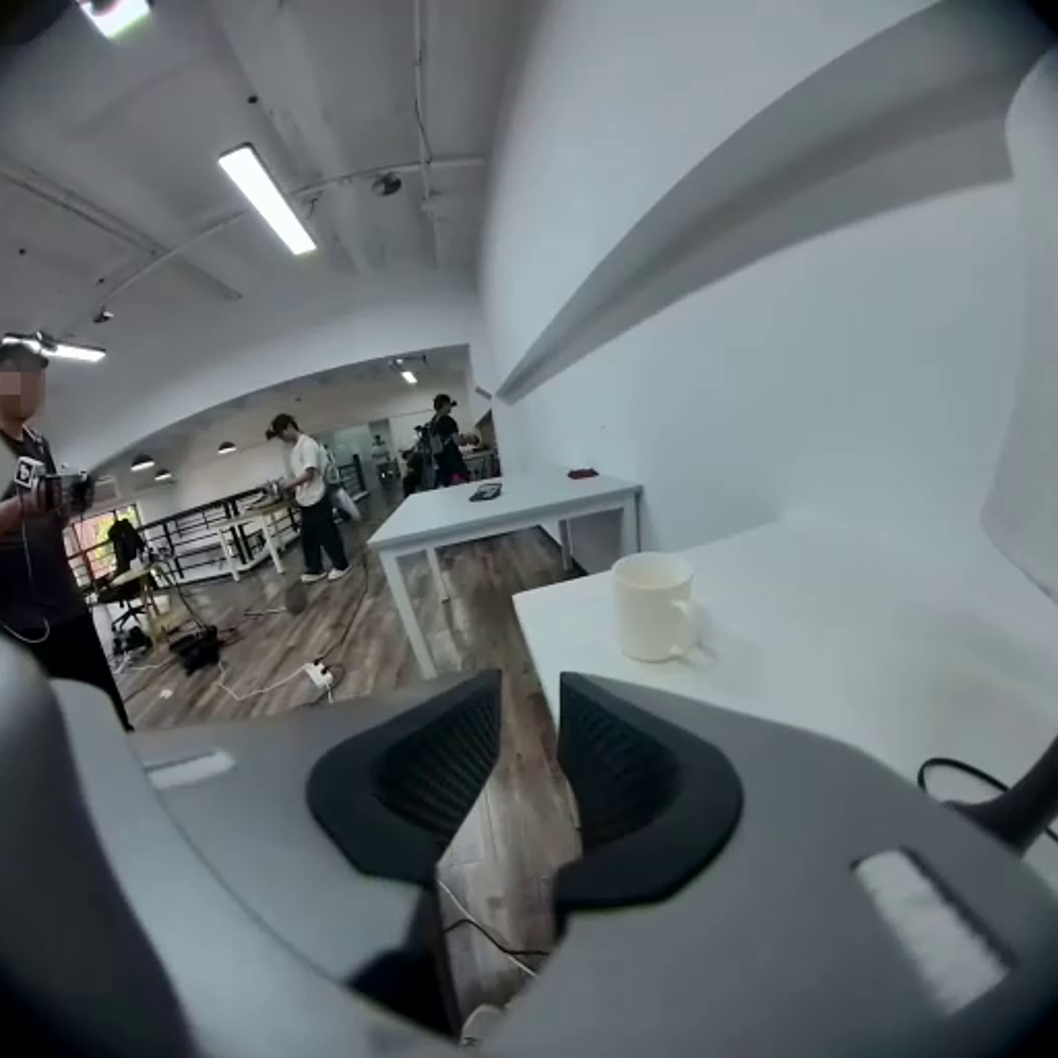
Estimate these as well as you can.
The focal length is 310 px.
Prompt: In the real world, how wide is the cup?
A) 7.5 centimeters B) 4.8 centimeters C) 11.9 centimeters
Response: A

